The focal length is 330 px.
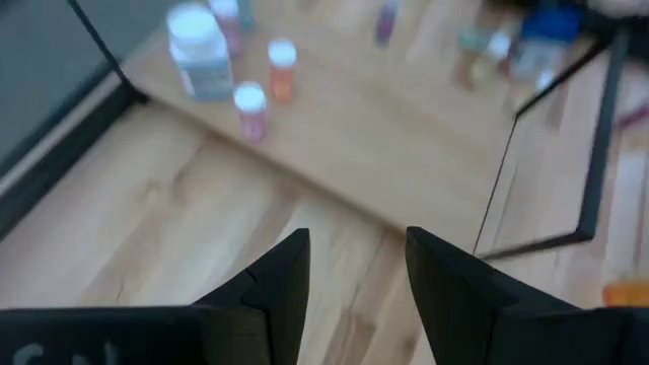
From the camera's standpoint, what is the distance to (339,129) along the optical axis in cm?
35.5

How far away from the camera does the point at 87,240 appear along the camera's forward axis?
319 mm

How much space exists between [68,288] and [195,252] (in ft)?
0.375

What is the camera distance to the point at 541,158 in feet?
1.437

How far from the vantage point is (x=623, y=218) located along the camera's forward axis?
420mm

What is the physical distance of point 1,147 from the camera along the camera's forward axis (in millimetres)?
353

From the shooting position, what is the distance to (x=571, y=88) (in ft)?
1.631

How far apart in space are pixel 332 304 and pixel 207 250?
5.40 inches

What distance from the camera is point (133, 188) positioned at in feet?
1.129

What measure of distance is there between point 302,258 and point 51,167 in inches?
14.49

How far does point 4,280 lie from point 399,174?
1.262 ft

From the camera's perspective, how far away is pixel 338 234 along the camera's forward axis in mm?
358

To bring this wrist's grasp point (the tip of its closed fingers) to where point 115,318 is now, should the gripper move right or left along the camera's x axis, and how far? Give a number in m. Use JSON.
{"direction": "left", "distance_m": 0.033}

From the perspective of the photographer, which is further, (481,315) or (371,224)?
(371,224)

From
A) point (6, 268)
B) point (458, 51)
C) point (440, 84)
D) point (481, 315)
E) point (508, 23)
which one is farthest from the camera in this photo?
point (508, 23)

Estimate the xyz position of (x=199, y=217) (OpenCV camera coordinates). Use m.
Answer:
(-0.134, 0.033, 0.343)

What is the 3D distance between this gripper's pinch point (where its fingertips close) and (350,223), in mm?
256

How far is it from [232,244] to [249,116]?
0.134 meters

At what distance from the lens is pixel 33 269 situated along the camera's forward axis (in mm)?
303

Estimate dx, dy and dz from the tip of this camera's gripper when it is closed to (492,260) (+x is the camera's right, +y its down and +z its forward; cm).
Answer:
(13.2, 4.5, 17.3)

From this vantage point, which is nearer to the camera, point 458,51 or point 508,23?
point 458,51

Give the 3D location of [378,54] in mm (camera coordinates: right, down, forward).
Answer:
(63, -162, 404)

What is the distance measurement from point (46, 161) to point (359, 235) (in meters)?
0.330

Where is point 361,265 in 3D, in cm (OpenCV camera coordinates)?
(3.6, 8.4, 34.9)

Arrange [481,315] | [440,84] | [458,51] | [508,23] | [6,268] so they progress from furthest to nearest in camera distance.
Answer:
[508,23] > [458,51] > [440,84] > [6,268] > [481,315]

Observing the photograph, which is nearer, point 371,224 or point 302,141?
point 302,141

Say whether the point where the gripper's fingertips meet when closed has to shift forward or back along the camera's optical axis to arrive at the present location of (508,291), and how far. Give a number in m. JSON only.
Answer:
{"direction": "back", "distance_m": 0.047}
